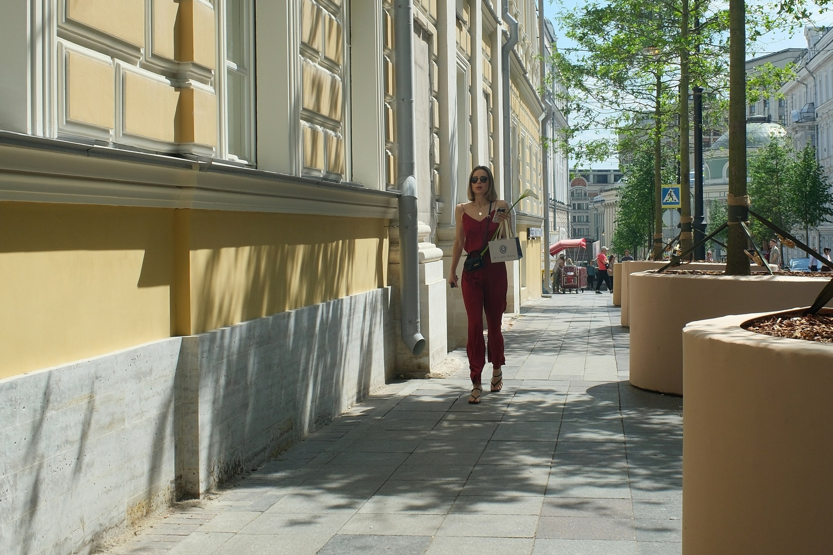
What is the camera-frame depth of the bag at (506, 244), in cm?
440.0
